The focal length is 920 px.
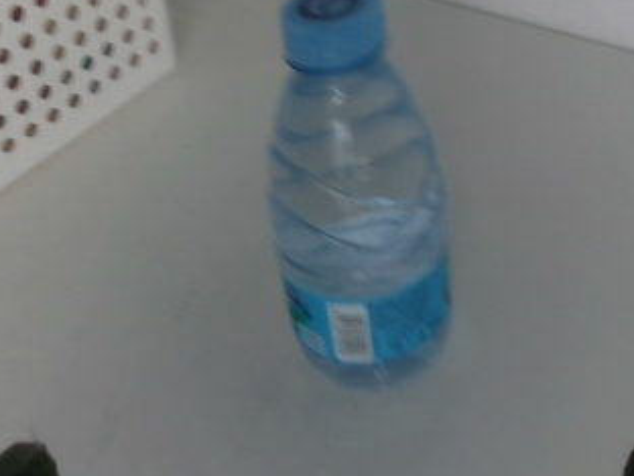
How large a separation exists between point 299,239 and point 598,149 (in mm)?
220

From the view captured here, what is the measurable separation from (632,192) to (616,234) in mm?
31

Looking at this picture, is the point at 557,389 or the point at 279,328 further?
the point at 279,328

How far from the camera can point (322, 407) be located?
37.7cm

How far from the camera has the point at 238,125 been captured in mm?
553

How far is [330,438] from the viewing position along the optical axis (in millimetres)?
364

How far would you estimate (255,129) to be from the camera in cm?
54.7

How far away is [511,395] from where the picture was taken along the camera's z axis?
1.206 feet

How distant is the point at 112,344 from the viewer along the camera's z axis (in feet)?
1.387

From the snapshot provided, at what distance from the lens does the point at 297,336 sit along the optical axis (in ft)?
1.235

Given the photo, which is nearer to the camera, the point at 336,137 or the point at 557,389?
the point at 336,137

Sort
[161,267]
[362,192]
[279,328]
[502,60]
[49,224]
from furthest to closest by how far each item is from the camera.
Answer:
1. [502,60]
2. [49,224]
3. [161,267]
4. [279,328]
5. [362,192]

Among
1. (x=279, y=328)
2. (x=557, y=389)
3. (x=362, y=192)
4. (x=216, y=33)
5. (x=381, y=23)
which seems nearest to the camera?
(x=381, y=23)

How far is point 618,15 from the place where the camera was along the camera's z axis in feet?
1.646

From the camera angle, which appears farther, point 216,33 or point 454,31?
point 216,33

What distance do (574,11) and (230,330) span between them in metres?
0.265

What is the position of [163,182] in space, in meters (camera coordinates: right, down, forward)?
(-0.087, -0.032, 0.519)

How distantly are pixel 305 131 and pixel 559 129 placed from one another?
0.238 meters

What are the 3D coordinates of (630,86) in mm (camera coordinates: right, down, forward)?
(170, -82, 511)

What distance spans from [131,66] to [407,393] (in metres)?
0.293

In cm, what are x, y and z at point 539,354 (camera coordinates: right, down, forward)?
(9.1, 4.8, 38.1)

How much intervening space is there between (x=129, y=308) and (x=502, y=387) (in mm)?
182

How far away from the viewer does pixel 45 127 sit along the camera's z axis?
0.521m
